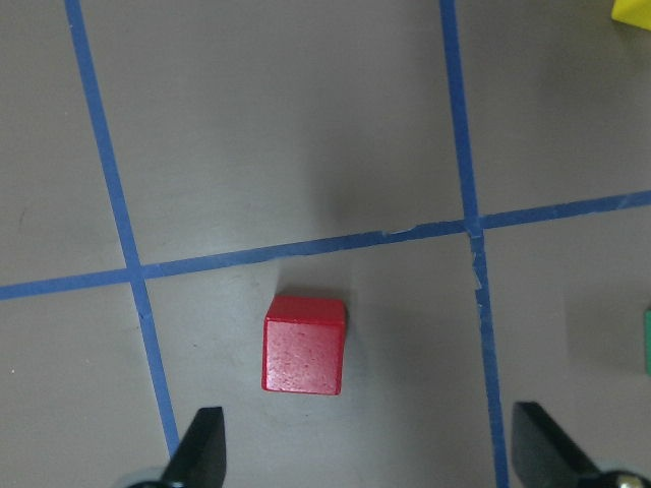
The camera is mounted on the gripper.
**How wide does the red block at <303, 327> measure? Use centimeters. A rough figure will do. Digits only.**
5

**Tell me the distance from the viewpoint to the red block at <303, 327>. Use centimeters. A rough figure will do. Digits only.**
29

